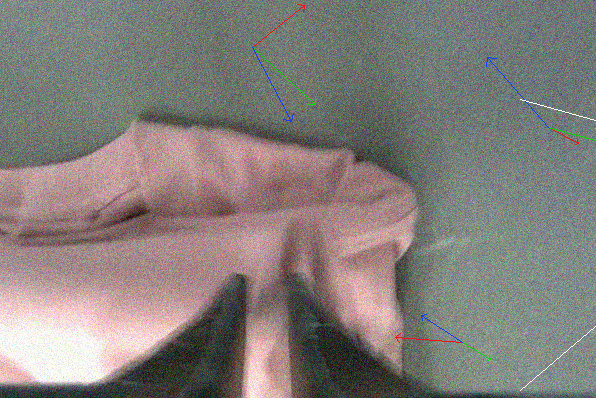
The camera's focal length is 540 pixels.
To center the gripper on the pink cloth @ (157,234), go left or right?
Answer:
Left
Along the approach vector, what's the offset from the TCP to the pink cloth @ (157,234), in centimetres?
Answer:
Approx. 4.8 centimetres
